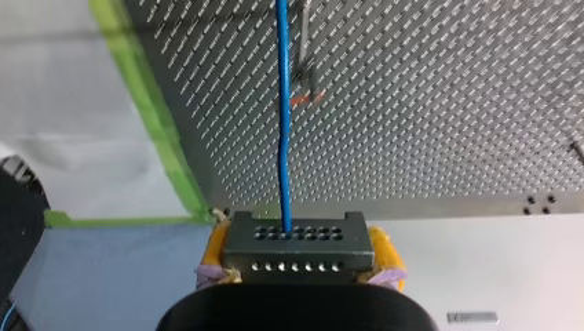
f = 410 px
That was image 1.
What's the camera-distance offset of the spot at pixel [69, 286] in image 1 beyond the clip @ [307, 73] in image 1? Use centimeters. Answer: 41.2 cm
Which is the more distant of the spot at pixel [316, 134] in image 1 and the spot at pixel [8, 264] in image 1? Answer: the spot at pixel [8, 264] in image 1
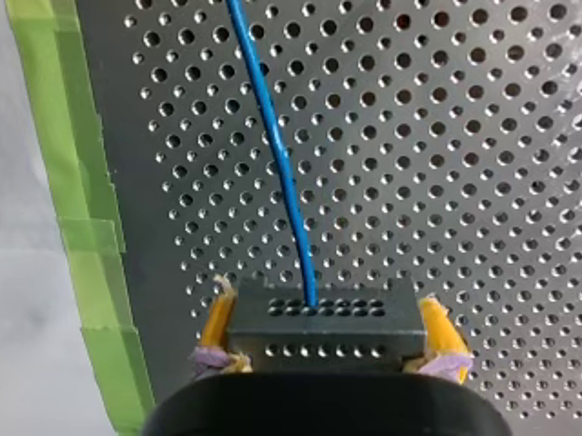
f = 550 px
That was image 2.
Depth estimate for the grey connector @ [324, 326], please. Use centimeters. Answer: 11.4 cm
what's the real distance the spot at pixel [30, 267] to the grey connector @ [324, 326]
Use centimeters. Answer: 34.9 cm
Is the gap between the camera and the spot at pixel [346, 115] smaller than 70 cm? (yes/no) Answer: yes
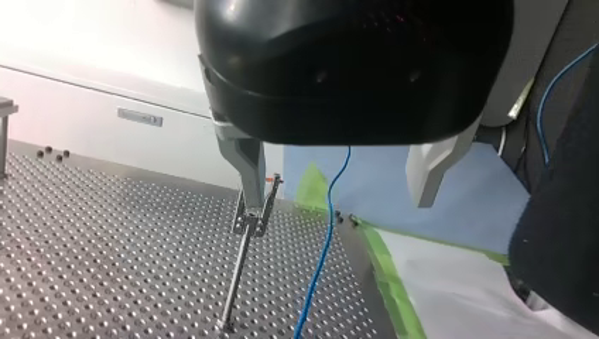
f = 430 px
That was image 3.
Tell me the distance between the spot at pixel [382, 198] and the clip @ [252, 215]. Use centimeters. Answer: 65.7 cm
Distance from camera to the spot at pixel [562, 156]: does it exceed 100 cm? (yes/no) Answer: no
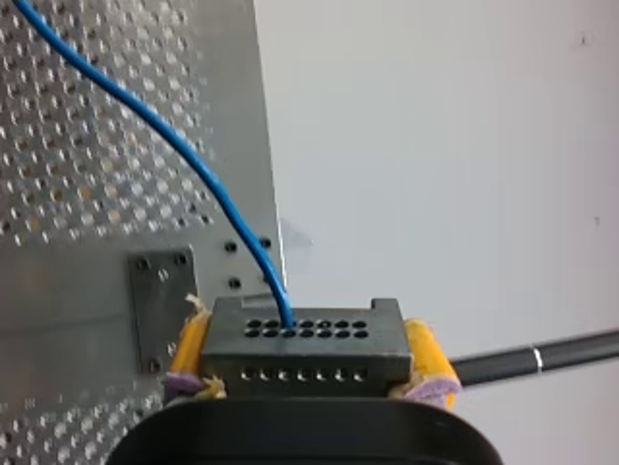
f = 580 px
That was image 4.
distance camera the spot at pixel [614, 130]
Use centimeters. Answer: 138.6 cm
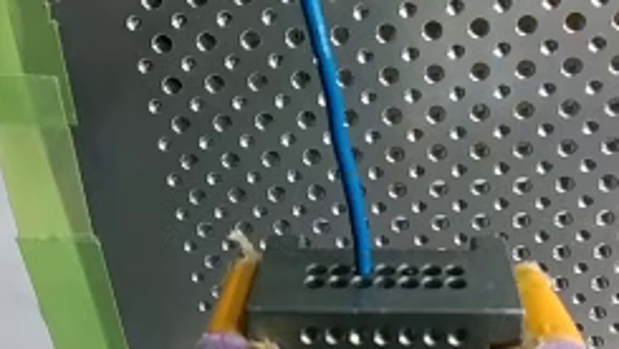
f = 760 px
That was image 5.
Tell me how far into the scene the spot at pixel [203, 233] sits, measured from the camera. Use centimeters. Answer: 40.1 cm
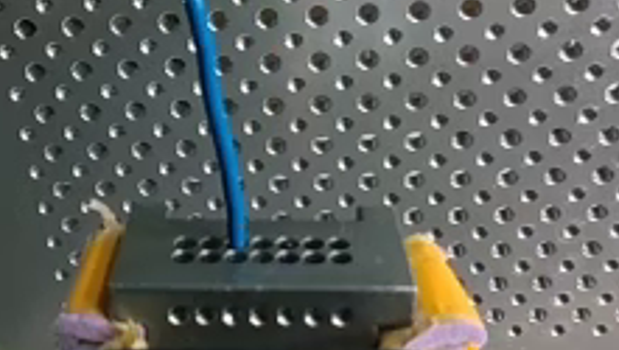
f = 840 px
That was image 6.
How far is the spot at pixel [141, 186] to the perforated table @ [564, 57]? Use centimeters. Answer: 19.0 cm
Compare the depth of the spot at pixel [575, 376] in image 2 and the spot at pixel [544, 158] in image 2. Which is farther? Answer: the spot at pixel [575, 376] in image 2
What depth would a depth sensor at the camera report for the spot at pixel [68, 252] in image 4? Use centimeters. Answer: 45.2 cm
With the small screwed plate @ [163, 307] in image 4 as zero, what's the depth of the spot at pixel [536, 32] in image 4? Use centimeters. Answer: 86.5 cm
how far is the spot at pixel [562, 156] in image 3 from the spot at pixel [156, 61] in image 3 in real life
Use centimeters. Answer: 118.3 cm
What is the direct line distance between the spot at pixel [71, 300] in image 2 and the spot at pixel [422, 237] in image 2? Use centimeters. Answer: 25.8 cm
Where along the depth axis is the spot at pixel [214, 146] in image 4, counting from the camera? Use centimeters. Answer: 48.0 cm
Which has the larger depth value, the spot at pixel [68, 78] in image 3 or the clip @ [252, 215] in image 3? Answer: the spot at pixel [68, 78] in image 3
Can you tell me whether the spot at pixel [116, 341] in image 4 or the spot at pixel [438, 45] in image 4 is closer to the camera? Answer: the spot at pixel [116, 341] in image 4
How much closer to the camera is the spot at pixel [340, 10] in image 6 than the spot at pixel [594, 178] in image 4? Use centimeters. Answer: 104.1 cm
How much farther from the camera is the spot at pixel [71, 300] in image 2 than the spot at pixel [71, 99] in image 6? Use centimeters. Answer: 5.4 cm
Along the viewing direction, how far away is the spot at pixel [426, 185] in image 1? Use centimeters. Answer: 64.8 cm
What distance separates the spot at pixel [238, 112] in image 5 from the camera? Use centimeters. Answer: 35.9 cm
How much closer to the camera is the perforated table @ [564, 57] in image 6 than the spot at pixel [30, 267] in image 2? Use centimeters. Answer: 5.7 cm
